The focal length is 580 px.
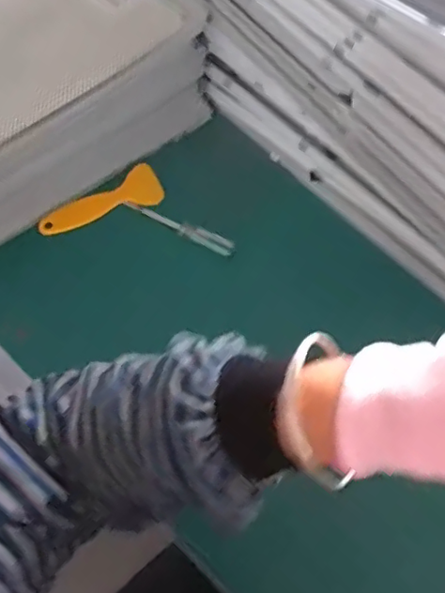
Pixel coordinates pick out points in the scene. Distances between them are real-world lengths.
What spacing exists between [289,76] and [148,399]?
1.221ft

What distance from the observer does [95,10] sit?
0.65 meters

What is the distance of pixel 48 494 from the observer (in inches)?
11.11

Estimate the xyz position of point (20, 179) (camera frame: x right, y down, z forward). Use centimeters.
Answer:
(-19.5, -11.2, 53.8)

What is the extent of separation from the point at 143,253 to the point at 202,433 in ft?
1.27

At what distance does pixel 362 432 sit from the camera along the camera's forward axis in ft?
0.74

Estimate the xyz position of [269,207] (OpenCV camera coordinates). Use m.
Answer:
(0.055, -0.105, 0.677)

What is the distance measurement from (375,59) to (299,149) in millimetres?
114

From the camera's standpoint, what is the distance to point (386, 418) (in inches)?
8.72

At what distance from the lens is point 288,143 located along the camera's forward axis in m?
0.59

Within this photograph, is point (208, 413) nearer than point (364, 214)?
Yes

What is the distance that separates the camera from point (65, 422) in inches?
11.89

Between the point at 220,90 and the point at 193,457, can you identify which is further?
the point at 220,90

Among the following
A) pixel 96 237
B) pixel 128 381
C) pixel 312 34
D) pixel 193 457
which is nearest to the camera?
pixel 193 457

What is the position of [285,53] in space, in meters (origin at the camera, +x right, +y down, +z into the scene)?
(0.059, -0.226, 0.524)

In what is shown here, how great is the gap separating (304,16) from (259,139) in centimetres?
13.5

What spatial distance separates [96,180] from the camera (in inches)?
23.87

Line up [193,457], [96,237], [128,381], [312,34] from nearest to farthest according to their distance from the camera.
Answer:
[193,457]
[128,381]
[312,34]
[96,237]

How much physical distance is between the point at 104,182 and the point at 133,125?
0.07 metres

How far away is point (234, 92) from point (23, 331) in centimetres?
33.4

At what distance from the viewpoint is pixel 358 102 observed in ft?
1.68

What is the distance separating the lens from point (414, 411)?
0.22 m

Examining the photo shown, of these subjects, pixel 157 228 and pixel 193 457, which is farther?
pixel 157 228
